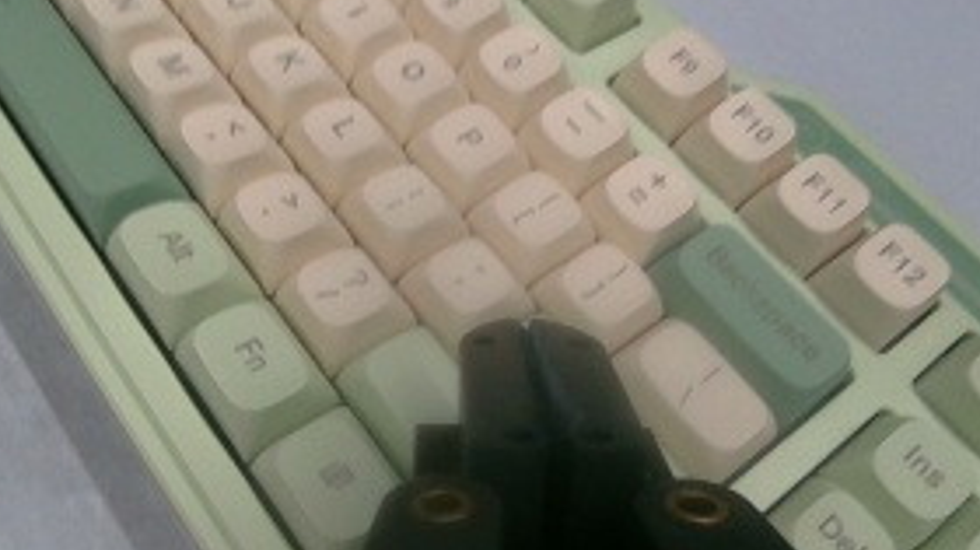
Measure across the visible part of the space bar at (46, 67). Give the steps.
True size ≈ 1.7 cm
Opposite edges: (1, 98), (80, 46)
Size in the image = √((80 - 1)² + (98 - 46)²) = 95 px
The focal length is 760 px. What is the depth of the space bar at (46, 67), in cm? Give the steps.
Depth = focal length · true size / size in the image = 760 · 1.7 / 95 = 13.6 cm
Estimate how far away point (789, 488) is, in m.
0.125
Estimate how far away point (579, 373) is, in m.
0.090
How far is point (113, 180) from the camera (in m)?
0.128
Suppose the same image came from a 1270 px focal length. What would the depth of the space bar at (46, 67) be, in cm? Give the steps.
Depth = focal length · true size / size in the image = 1270 · 1.7 / 95 = 22.7 cm
